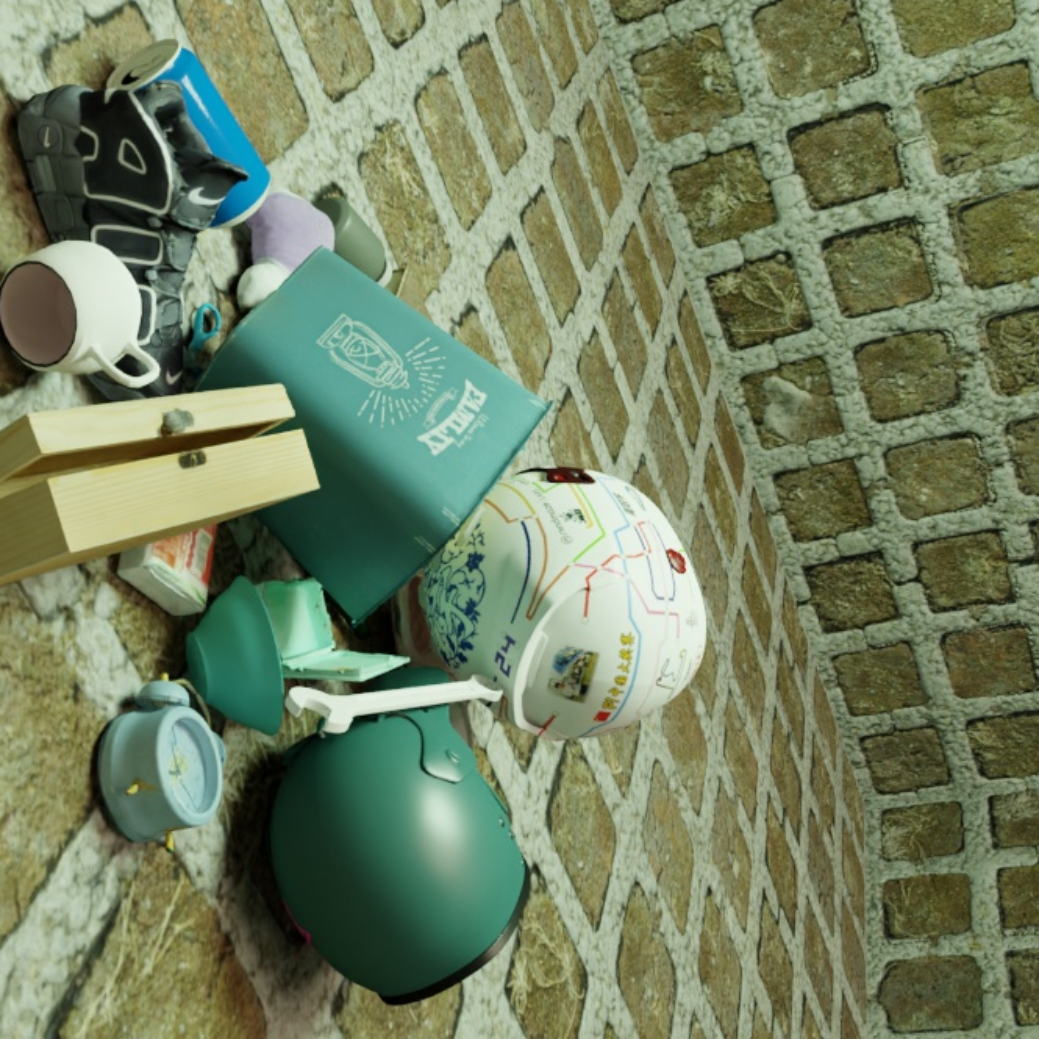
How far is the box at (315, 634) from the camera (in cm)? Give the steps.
Edge pixels: (256, 587), (408, 660)
Actual size across the view: about 13.7 cm
Size in the image = sqrt((408 - 256)^2 + (660 - 587)^2) = 169 px
Focal length: about 1430 px
Distance from the camera = focal length * actual size / size in the image = 1430 * 13.7 / 169 = 115.9 cm
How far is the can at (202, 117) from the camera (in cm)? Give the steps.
Edge pixels: (131, 55), (253, 213)
Actual size across the view: about 16.5 cm
Size in the image = sqrt((253 - 131)^2 + (213 - 55)^2) = 200 px
Distance from the camera = focal length * actual size / size in the image = 1430 * 16.5 / 200 = 118.0 cm
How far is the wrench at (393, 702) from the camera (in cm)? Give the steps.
Edge pixels: (288, 710), (499, 699)
Actual size across the view: about 16.5 cm
Size in the image = sqrt((499 - 288)^2 + (710 - 699)^2) = 211 px
Distance from the camera = focal length * actual size / size in the image = 1430 * 16.5 / 211 = 111.8 cm
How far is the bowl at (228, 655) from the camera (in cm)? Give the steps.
Edge pixels: (240, 576), (266, 734)
Actual size across the view: about 11.8 cm
Size in the image = sqrt((266 - 240)^2 + (734 - 576)^2) = 160 px
Distance from the camera = focal length * actual size / size in the image = 1430 * 11.8 / 160 = 105.5 cm
